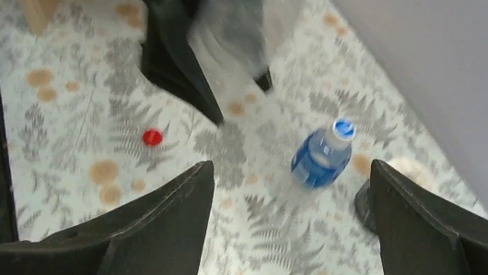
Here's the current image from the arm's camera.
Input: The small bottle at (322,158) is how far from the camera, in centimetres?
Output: 44.4 cm.
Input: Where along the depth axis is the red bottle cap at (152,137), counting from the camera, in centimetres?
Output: 58.0 cm.
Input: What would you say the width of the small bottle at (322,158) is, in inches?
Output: 2.4 in.
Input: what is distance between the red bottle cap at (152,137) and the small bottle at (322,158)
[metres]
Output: 0.296 m.
